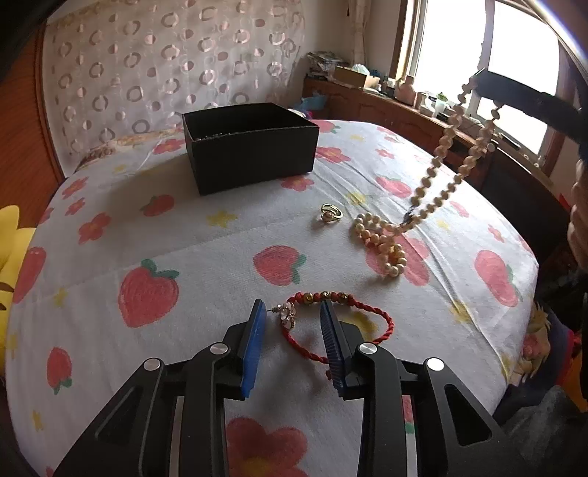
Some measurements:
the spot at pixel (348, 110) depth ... 61 inches.
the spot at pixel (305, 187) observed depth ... 9 inches.
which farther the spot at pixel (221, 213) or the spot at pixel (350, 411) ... The spot at pixel (221, 213).
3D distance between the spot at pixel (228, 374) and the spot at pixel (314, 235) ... 5 inches.
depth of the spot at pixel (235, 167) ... 8 inches.
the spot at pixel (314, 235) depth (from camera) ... 7 inches.
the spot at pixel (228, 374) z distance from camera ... 3 inches.
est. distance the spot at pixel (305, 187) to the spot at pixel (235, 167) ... 3 inches.
